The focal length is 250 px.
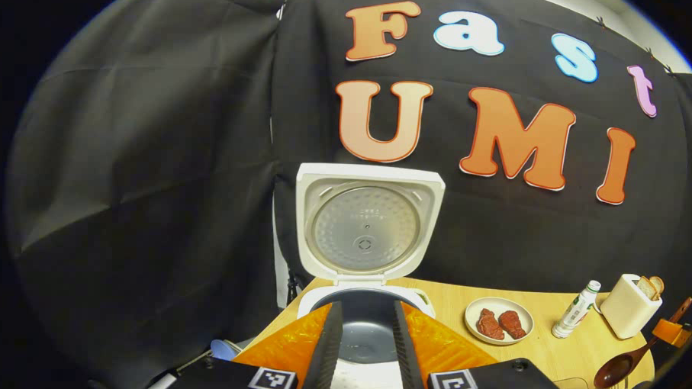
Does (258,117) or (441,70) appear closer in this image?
(441,70)

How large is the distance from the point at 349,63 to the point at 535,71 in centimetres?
63.8

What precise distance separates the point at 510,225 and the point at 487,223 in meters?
0.073

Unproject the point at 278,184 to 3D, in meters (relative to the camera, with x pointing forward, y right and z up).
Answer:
(1.003, -0.284, 0.051)

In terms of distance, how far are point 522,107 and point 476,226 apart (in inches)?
17.65

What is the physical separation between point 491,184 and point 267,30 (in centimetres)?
104.8

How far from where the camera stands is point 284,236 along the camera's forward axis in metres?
1.069

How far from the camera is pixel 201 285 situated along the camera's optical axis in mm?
708

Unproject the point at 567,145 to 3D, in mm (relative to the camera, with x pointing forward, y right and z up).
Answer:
(480, 637, 177)

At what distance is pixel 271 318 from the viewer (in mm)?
1134

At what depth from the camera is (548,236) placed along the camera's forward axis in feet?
1.790

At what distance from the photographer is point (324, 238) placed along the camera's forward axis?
42.6 cm

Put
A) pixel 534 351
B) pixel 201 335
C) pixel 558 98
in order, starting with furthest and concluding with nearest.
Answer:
pixel 201 335
pixel 558 98
pixel 534 351

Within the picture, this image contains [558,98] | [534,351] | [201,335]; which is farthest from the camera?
[201,335]

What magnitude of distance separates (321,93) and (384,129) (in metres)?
0.295

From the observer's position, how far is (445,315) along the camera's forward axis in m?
0.533

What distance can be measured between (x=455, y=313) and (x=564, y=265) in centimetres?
42.3

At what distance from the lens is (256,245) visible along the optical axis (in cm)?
98.0

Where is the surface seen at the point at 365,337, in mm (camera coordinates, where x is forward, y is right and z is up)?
(418, 34, -331)

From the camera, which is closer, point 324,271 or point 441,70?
point 324,271

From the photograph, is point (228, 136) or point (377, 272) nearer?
point (377, 272)

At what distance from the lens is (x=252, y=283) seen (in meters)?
0.979

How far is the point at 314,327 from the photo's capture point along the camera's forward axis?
0.364 feet
